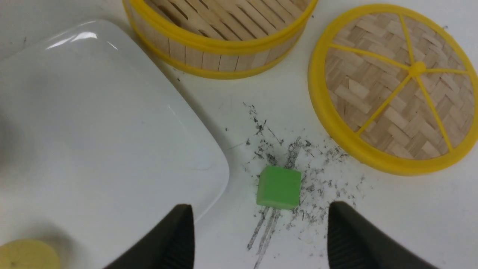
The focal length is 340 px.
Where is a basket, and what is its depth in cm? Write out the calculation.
Location: (223, 39)
Edges: (142, 39), (297, 39)
Span in the image = 297 - 142 = 155 px
Physical span ≈ 17.3 cm
Depth = focal length · physical span / span in the image = 340 · 17.3 / 155 = 37.9 cm
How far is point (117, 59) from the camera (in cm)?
37.5
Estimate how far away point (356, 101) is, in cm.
38.5
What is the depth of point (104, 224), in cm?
32.0
